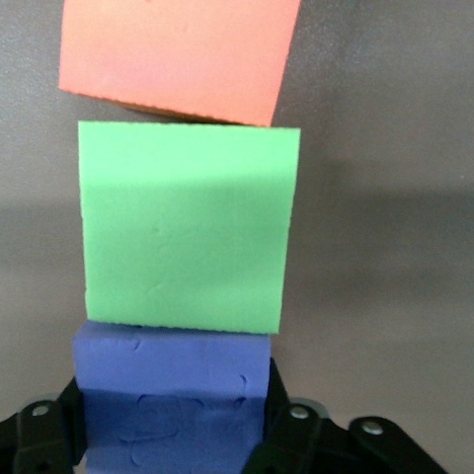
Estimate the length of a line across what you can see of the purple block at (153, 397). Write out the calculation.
Physical size ≈ 5.9 cm
Endpoints: (83, 397), (267, 397)
Size in pixels = 267 - 83 = 184 px
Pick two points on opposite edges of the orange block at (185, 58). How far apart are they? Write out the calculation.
Physical size ≈ 5.8 cm
Endpoints: (60, 52), (286, 63)
Size in pixels = √((286 - 60)² + (63 - 52)²) = 226 px
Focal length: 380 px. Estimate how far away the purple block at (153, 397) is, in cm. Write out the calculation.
Depth = focal length × physical size / size in pixels = 380 × 5.9 / 184 = 12.2 cm
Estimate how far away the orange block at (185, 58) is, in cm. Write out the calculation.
Depth = focal length × physical size / size in pixels = 380 × 5.8 / 226 = 9.8 cm
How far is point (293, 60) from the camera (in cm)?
15.0
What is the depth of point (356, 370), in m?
0.182
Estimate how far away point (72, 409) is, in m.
0.121
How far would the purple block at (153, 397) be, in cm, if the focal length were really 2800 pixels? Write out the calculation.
Depth = focal length × physical size / size in pixels = 2800 × 5.9 / 184 = 89.8 cm
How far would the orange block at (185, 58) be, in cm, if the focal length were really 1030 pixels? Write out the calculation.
Depth = focal length × physical size / size in pixels = 1030 × 5.8 / 226 = 26.4 cm
